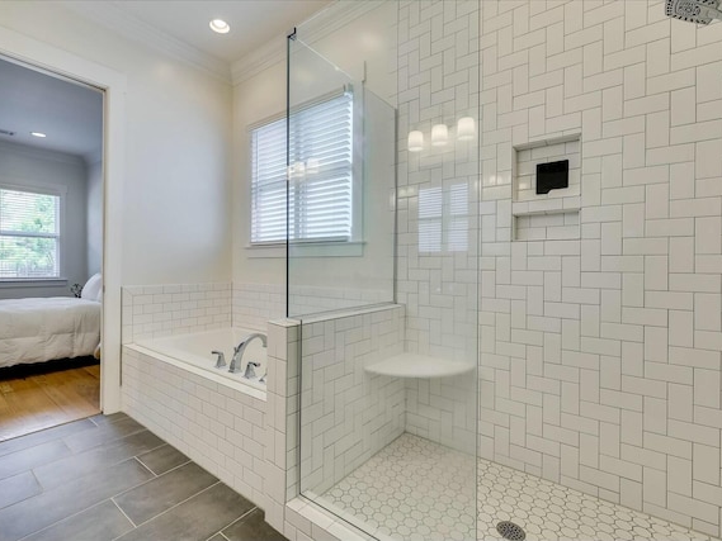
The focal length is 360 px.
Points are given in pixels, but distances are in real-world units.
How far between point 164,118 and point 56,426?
7.90 ft

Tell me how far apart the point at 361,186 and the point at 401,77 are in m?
0.73

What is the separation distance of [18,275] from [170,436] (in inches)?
199

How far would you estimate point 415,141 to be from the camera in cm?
218

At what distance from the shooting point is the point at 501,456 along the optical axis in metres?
1.95

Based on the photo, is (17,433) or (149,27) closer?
(17,433)

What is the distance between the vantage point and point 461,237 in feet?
6.33

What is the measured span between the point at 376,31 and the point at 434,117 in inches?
33.4

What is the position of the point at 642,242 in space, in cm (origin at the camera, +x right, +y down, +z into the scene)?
(123, -12, 160)

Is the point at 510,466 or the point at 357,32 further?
the point at 357,32

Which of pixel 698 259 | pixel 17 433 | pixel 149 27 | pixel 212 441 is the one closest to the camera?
pixel 698 259

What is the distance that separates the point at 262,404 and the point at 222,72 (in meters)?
3.12

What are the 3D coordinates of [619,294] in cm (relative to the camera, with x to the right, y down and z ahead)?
(117, 11, 165)

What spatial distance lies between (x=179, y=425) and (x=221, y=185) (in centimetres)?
217

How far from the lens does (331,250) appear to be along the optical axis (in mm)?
2210

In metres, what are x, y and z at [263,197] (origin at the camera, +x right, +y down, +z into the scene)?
(-0.89, -0.67, 3.22)

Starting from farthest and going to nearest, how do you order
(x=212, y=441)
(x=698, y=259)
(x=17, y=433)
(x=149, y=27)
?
(x=149, y=27) → (x=17, y=433) → (x=212, y=441) → (x=698, y=259)

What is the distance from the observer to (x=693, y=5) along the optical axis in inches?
44.7

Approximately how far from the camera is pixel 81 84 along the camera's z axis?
2.49m

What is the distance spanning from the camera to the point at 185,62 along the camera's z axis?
3024mm

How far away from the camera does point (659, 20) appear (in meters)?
1.56

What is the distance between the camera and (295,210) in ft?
7.22

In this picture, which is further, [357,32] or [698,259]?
[357,32]
